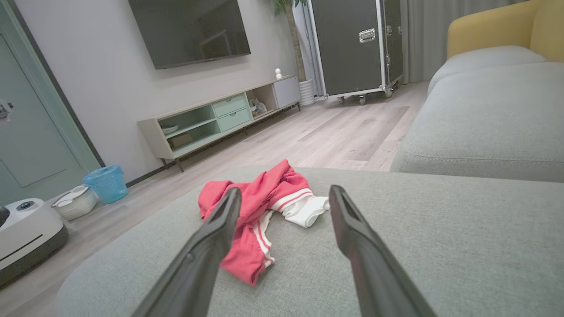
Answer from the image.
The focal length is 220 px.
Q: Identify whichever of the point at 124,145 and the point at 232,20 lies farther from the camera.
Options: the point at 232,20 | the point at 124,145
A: the point at 232,20
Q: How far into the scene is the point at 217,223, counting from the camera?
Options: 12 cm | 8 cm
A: 8 cm
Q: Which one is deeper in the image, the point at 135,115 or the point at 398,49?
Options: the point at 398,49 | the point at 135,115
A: the point at 398,49
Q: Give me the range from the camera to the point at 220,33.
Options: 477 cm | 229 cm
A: 229 cm
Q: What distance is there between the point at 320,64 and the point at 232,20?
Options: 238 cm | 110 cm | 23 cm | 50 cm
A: 110 cm
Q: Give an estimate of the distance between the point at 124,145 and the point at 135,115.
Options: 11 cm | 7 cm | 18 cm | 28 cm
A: 28 cm
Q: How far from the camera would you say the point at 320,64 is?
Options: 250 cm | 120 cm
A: 250 cm
